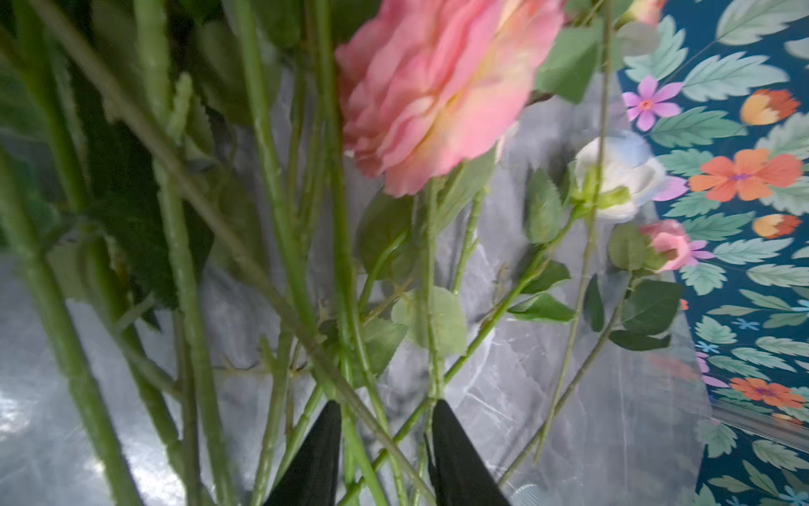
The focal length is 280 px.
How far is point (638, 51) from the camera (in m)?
0.225
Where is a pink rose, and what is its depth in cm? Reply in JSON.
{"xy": [436, 65], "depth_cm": 7.6}
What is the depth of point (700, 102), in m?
0.309
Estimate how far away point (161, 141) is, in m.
0.067
